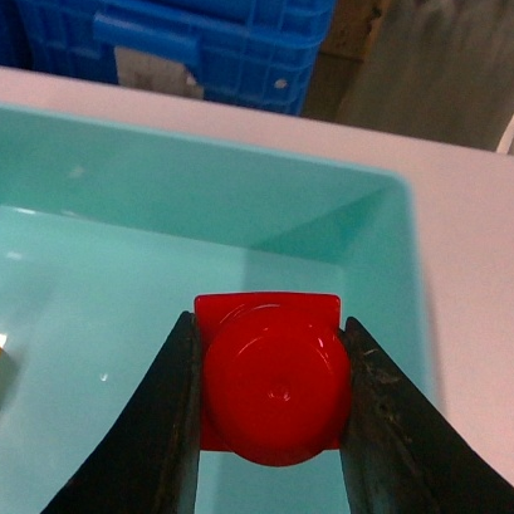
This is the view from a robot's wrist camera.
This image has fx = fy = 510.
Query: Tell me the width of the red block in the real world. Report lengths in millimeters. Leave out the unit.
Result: 25
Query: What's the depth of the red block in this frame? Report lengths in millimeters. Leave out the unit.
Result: 83
